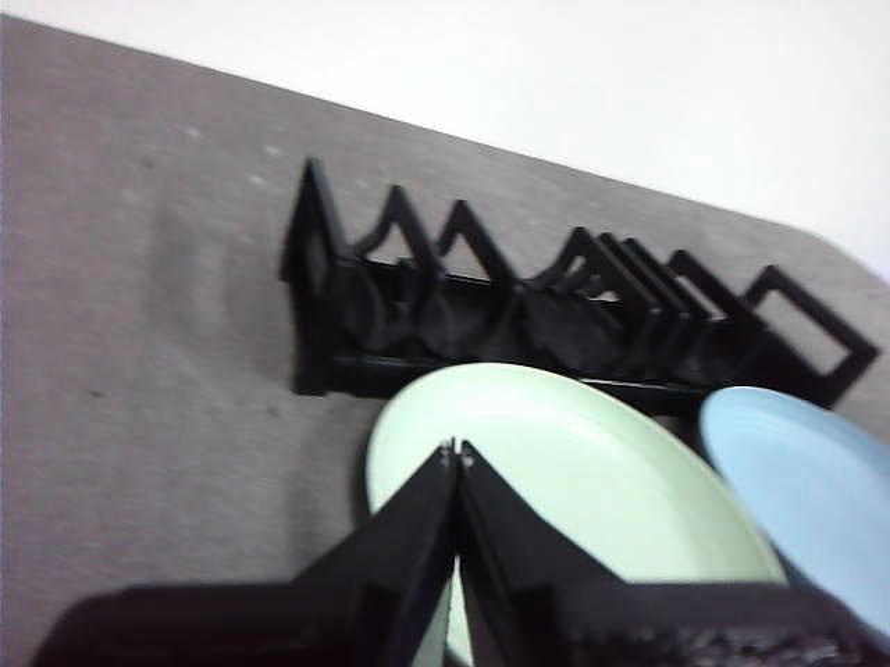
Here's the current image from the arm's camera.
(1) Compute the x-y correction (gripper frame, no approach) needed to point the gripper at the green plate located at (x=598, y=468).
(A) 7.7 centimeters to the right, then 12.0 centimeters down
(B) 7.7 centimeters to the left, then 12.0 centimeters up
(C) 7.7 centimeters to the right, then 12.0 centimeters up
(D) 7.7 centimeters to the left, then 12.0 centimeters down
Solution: (A) 7.7 centimeters to the right, then 12.0 centimeters down
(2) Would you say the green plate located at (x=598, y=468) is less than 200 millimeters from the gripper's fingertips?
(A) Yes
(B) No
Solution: (B) No
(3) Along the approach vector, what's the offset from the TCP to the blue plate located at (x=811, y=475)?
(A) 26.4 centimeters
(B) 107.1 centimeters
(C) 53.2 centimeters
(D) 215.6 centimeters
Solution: (A) 26.4 centimeters
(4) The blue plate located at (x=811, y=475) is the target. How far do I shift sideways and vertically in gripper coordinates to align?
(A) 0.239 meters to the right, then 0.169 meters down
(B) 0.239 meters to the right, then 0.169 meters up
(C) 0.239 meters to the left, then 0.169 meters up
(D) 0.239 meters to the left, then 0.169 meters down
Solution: (A) 0.239 meters to the right, then 0.169 meters down
